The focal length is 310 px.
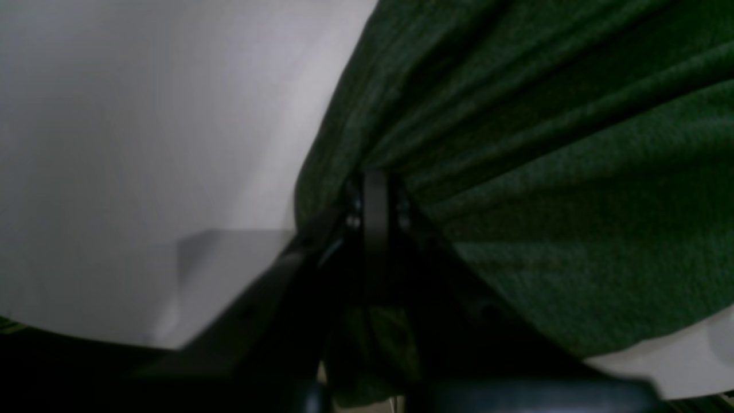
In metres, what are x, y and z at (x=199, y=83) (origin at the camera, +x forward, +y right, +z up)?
(0.118, -0.066, 0.048)

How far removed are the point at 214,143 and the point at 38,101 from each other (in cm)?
7.6

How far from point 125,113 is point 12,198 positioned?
64 mm

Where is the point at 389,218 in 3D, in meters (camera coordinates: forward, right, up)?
(0.096, 0.005, -0.003)

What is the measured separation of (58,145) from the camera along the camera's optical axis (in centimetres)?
12.6

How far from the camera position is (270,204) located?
0.409 feet

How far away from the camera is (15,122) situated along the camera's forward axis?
12.5 cm

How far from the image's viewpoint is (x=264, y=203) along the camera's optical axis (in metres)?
0.125

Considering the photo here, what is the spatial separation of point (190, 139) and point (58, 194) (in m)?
0.064

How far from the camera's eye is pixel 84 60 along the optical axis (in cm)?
12.1

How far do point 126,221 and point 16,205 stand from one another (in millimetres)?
49

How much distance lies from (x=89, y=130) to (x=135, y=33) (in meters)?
0.043

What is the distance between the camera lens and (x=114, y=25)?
0.393 ft

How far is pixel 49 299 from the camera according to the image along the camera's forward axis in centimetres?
13.4

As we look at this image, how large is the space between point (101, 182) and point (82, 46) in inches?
2.11

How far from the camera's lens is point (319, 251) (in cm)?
8.0

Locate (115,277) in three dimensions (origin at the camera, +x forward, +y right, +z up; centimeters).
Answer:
(13.2, -11.0, -2.9)

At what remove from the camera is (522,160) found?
0.125 m
